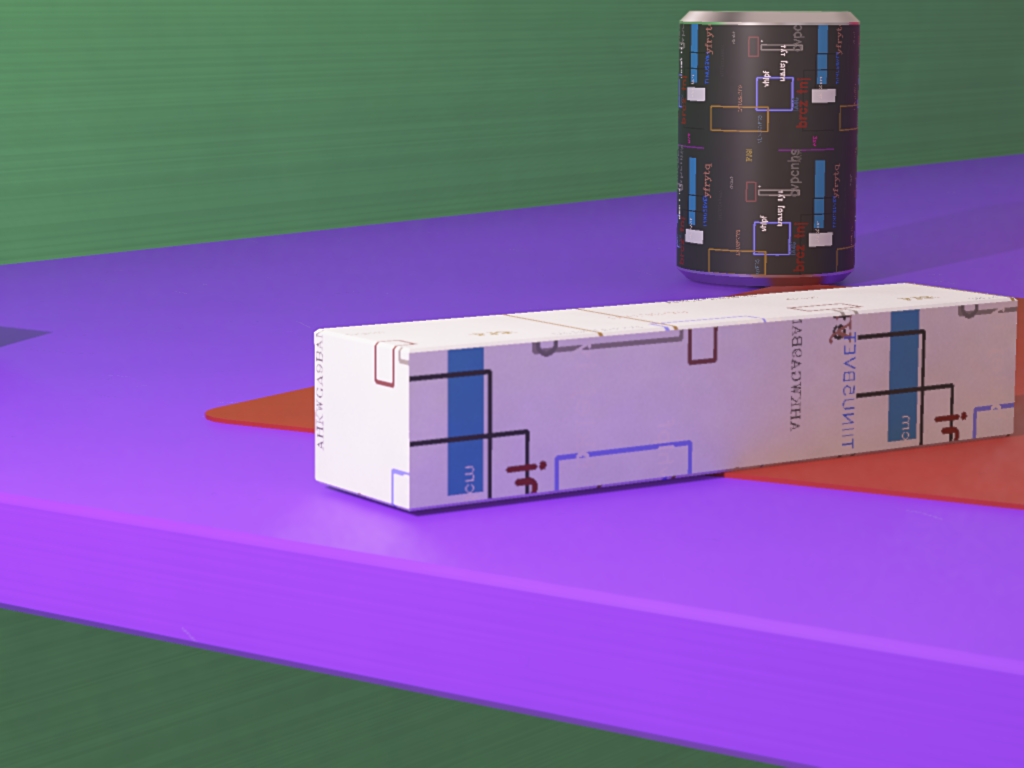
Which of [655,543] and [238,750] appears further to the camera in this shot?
[238,750]

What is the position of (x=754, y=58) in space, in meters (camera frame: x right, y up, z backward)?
(0.097, 0.130, -1.056)

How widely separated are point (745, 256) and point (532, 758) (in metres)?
0.533

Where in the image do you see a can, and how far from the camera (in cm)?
(767,147), 106.0 cm

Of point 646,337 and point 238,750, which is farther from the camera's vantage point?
point 238,750

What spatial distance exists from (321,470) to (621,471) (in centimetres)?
7.3

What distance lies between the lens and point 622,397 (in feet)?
2.094

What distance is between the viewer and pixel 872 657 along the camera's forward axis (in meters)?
0.497

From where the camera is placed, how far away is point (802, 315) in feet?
2.191

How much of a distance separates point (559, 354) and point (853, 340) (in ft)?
0.302

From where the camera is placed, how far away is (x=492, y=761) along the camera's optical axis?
4.888 ft

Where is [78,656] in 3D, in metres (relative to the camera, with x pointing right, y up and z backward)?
(-0.199, -0.125, -1.217)

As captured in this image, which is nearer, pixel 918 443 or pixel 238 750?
pixel 918 443

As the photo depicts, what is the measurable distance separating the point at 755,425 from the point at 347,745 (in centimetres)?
75.7

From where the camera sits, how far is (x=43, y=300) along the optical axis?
1.027m

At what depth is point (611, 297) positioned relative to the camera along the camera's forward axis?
104.3 cm

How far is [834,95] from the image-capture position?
3.496 feet

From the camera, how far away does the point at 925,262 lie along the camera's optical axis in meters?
1.182
